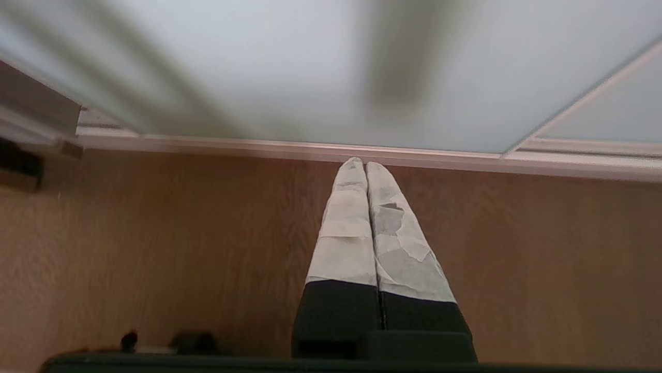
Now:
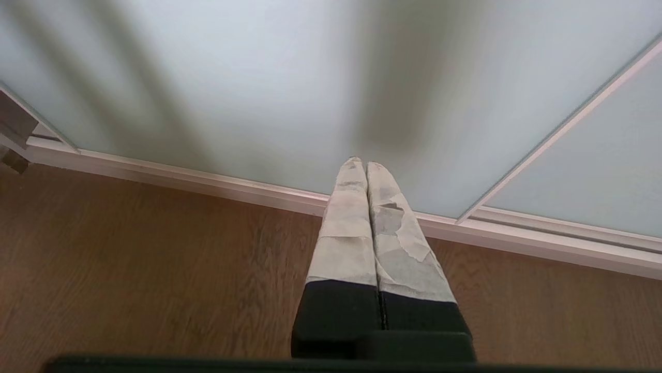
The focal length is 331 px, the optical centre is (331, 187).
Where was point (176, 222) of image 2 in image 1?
[218, 184]
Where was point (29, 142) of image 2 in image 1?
[78, 132]
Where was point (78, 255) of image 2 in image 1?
[146, 223]
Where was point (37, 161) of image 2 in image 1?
[88, 147]
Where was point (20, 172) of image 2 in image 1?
[79, 158]
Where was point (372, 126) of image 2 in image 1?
[381, 88]
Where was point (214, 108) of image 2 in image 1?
[234, 89]
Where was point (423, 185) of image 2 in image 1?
[437, 128]
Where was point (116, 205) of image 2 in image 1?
[165, 177]
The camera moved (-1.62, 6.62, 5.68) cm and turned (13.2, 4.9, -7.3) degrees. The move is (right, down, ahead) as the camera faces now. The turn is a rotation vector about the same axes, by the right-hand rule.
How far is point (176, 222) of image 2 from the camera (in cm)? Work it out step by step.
In image 1: (218, 184)
Lens distortion: small
Without the rotation = (218, 184) rotated by (-13.2, -4.9, 7.3) degrees = (179, 245)
Shift in y = 245 − 222 = 23 px
Pixels from centre = 245 − 187 = 58 px
Depth = (focal length × move down − pixels from centre × move ahead) / shift = (331 × 6.62 − 58 × 5.68) / 23 = (2191.22 − 329.44) / 23 = 1861.78 / 23 = 80.9 cm
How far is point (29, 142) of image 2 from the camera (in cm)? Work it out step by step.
In image 1: (78, 132)
Lens distortion: small
Without the rotation = (78, 132) rotated by (-13.2, -4.9, 7.3) degrees = (42, 172)
Shift in y = 172 − 142 = 30 px
Pixels from centre = 172 − 187 = -15 px
Depth = (focal length × move down − pixels from centre × move ahead) / shift = (331 × 6.62 − (-15) × 5.68) / 30 = (2191.22 − (-85.2)) / 30 = 2276.42 / 30 = 75.9 cm
